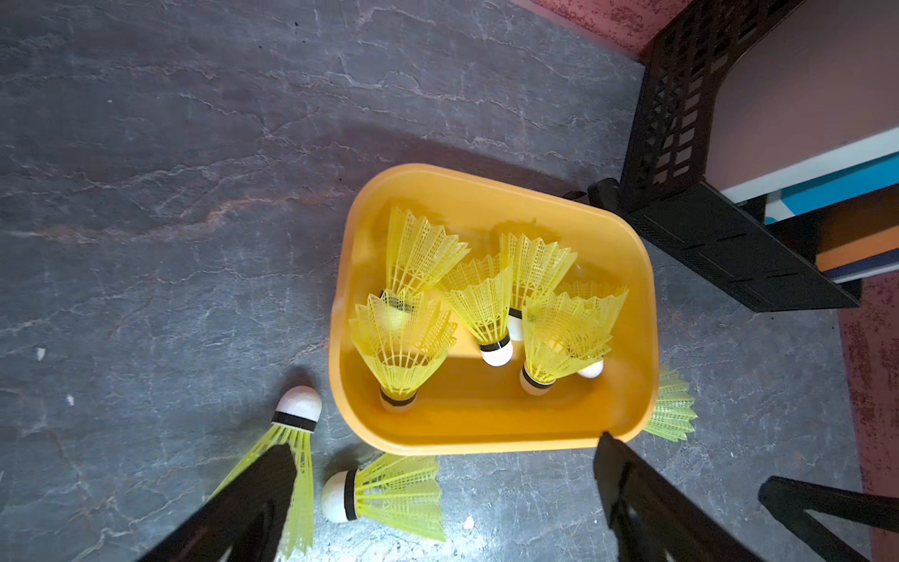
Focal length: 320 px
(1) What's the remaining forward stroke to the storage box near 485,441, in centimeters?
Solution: About 6.8 cm along the axis.
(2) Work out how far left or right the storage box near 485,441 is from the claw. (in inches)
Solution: From here, 1.0 in right.
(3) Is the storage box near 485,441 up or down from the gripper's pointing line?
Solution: Move down.
